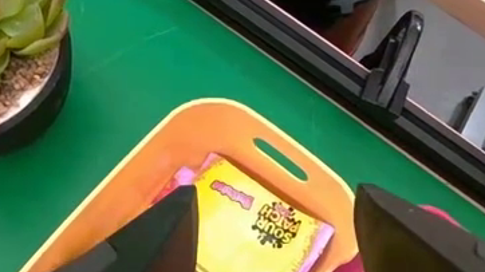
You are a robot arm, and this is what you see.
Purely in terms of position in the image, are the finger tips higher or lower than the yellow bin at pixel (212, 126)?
lower
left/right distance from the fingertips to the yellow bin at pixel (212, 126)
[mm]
23 mm to the left
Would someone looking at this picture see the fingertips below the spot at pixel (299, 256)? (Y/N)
N
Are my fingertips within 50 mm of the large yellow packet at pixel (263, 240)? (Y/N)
N
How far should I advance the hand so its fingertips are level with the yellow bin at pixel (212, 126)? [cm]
roughly 12 cm
